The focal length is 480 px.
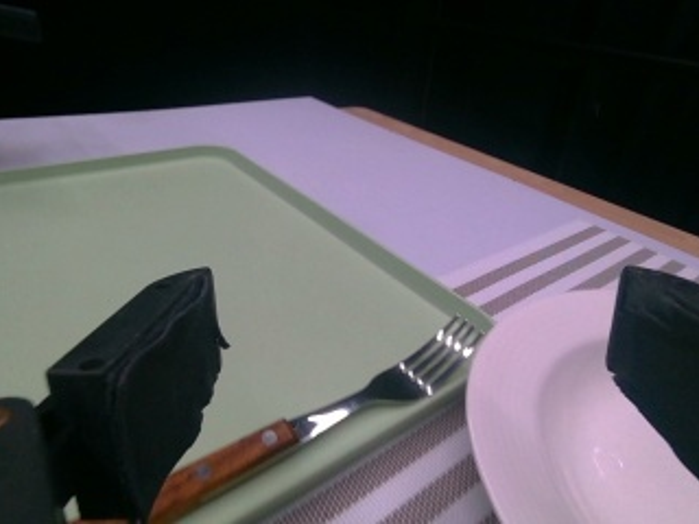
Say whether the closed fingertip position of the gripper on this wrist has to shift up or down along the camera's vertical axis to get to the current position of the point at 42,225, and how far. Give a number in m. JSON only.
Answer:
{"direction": "up", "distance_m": 0.034}

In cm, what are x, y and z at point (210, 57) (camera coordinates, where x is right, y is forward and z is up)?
(-22.7, 78.5, 33.5)

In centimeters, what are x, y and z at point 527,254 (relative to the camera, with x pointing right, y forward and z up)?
(13.7, 35.7, 0.6)

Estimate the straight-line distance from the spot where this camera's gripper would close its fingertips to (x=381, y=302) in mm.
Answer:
175

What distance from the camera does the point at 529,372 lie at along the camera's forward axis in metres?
0.201

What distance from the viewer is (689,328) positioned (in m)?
0.072

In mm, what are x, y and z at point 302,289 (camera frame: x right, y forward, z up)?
(-29, 294, -17)

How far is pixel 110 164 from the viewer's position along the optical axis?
441 mm

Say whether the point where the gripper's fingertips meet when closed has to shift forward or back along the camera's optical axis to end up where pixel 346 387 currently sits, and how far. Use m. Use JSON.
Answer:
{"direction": "forward", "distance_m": 0.113}

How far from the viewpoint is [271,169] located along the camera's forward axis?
1.574 ft

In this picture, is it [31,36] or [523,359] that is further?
[31,36]

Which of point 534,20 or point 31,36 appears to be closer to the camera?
point 31,36

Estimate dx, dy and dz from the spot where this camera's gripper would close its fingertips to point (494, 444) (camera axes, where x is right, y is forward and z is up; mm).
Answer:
(37, 52, -55)

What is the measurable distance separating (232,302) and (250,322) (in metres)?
0.022

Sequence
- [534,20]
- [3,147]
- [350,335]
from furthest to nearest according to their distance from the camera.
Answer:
1. [534,20]
2. [3,147]
3. [350,335]

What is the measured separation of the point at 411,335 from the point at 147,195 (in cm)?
26.4

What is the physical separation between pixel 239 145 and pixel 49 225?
240mm

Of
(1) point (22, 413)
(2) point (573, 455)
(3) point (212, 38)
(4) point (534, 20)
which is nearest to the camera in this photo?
(1) point (22, 413)

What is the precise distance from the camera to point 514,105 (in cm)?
145.0

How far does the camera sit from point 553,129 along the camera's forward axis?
1.470m

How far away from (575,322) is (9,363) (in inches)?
10.69

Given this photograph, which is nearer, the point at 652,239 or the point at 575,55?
the point at 652,239

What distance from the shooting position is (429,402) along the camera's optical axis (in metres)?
0.205

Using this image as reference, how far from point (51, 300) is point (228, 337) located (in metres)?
0.106

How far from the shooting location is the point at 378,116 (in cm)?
74.3

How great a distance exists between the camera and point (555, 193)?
1.589 ft

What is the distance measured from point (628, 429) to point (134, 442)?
0.709ft
